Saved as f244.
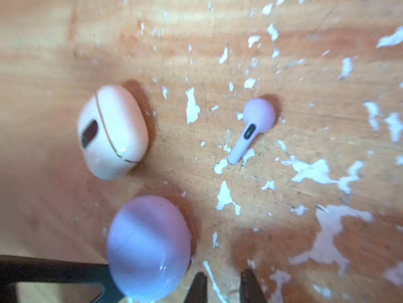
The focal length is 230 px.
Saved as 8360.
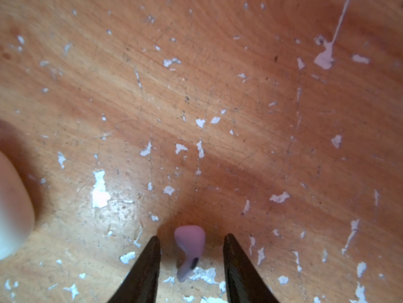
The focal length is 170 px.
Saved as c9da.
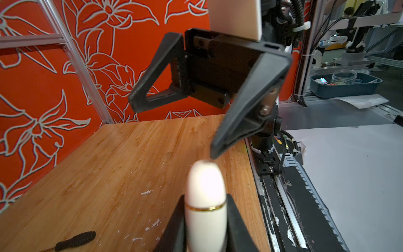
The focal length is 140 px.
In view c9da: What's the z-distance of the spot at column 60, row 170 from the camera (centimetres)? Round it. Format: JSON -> {"answer_cm": 51}
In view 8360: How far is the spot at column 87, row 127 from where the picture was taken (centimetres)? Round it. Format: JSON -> {"answer_cm": 9}
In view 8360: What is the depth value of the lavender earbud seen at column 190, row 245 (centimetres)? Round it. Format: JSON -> {"answer_cm": 10}
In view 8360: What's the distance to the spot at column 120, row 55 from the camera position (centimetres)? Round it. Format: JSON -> {"answer_cm": 8}
